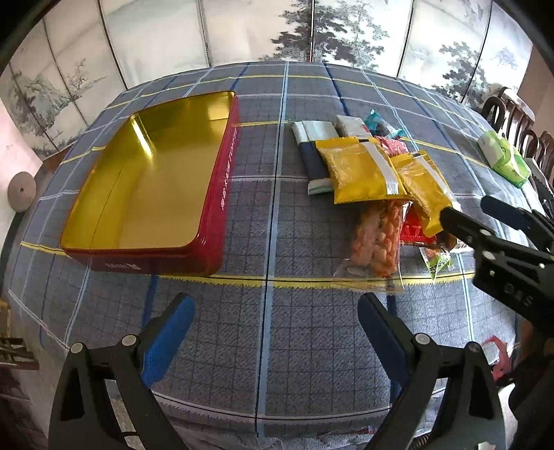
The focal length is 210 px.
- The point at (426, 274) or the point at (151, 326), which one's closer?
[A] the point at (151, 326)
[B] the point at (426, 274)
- A
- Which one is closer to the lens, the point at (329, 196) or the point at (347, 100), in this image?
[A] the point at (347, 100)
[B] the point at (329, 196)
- B
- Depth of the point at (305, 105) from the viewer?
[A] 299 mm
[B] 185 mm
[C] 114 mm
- A
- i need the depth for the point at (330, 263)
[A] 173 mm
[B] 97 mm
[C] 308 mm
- A
